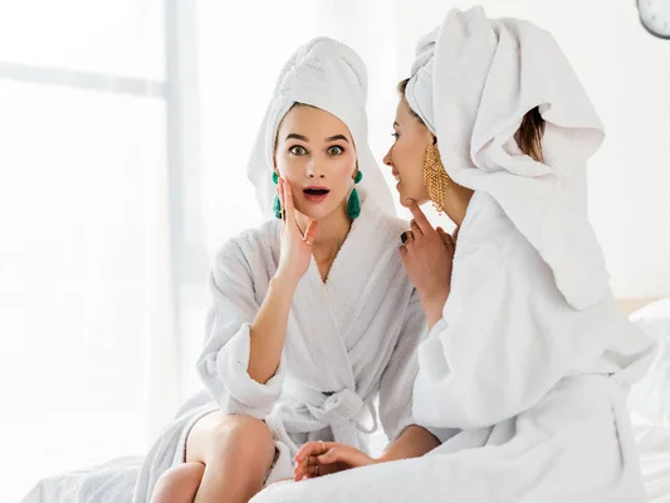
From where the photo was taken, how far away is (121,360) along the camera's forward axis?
3.64 meters

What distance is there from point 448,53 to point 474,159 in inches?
7.0

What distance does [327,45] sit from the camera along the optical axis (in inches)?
71.4

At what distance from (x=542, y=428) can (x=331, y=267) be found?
2.17ft

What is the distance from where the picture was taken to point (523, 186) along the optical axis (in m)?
1.38

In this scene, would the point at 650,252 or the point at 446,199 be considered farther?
the point at 650,252

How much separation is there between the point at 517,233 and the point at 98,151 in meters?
2.54

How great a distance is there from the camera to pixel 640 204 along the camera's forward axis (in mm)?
3593

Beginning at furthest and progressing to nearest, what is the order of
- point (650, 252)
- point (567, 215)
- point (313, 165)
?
point (650, 252)
point (313, 165)
point (567, 215)

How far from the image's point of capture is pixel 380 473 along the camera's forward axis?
125cm

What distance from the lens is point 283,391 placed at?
189 centimetres

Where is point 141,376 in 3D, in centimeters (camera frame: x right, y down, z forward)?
(-77, 50, 371)

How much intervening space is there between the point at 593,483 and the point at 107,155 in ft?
9.01

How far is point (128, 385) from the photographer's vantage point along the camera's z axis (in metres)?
3.67

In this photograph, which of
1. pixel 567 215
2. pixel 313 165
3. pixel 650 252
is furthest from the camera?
pixel 650 252

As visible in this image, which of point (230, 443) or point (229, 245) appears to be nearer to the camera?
point (230, 443)

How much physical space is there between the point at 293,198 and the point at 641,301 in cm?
217

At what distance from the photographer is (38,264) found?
11.1ft

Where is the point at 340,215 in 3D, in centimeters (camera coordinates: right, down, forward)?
(1, -7, 185)

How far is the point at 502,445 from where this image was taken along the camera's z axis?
128 centimetres

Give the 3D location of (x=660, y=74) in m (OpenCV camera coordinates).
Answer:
(1.23, -0.67, 3.56)

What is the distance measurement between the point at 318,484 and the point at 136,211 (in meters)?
2.61

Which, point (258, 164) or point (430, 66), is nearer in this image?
point (430, 66)
